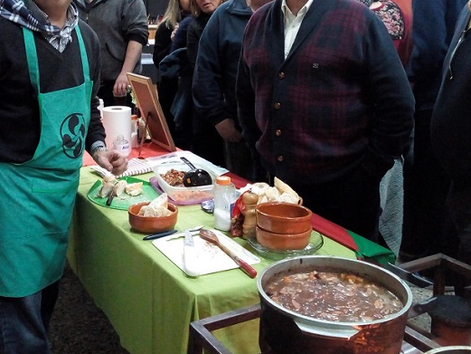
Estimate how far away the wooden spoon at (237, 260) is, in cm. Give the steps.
Edge pixels: (200, 229), (256, 275)
True size across the view ≈ 18.7 cm
Size in the image = sqrt((256 - 200)^2 + (275 - 229)^2) = 72 px
Focal length ≈ 540 px
Depth = focal length * true size / size in the image = 540 * 18.7 / 72 = 140.2 cm
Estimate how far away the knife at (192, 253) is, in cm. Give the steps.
Edge pixels: (189, 230), (191, 277)
True size across the view ≈ 11.8 cm
Size in the image = sqrt((191 - 189)^2 + (277 - 230)^2) = 47 px
Depth = focal length * true size / size in the image = 540 * 11.8 / 47 = 135.6 cm
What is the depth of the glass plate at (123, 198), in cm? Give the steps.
Edge pixels: (87, 197), (157, 191)
True size across the view ≈ 24.2 cm
Size in the image = sqrt((157 - 87)^2 + (197 - 191)^2) = 70 px
Depth = focal length * true size / size in the image = 540 * 24.2 / 70 = 186.7 cm
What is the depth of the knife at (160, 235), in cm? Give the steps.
Edge pixels: (142, 239), (177, 231)
True size across the view ≈ 10.0 cm
Size in the image = sqrt((177 - 142)^2 + (239 - 231)^2) = 36 px
Depth = focal length * true size / size in the image = 540 * 10.0 / 36 = 150.0 cm
